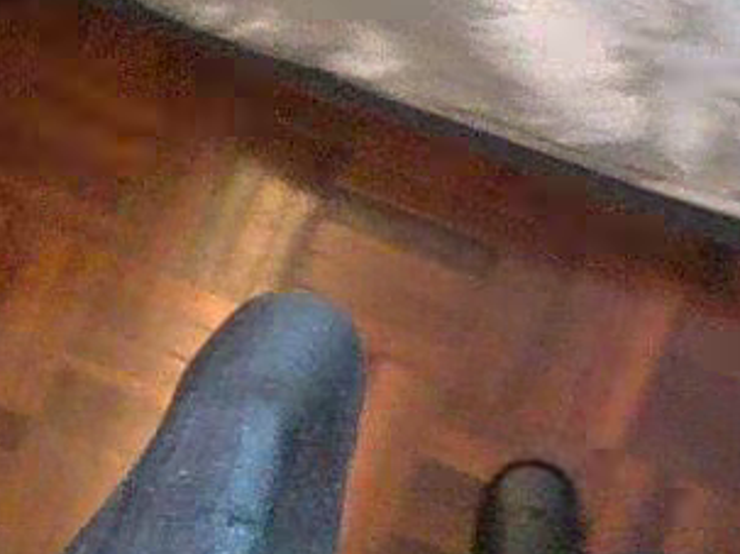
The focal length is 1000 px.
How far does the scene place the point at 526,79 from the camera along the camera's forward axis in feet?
1.346

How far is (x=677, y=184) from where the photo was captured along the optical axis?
443 millimetres

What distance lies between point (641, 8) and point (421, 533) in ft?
1.434

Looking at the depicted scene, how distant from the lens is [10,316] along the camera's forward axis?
29.08 inches

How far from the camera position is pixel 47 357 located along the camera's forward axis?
0.732 meters

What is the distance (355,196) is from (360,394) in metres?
0.603

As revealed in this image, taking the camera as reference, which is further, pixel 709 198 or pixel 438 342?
pixel 438 342

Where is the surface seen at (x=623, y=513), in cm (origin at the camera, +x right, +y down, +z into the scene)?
(17.4, 16.3, 65.3)

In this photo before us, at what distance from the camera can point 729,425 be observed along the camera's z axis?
2.120 feet

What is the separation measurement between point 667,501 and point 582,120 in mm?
337

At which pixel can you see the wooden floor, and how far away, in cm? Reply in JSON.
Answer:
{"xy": [23, 247], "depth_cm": 74.3}

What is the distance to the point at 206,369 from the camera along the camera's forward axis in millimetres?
84

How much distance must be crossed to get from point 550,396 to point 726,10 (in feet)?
1.286

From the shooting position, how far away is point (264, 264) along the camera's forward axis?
0.709 m

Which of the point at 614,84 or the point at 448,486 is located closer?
the point at 614,84

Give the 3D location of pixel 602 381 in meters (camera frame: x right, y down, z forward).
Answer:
(0.160, 0.073, 0.664)

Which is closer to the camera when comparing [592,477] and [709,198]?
[709,198]

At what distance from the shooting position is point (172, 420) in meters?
0.077
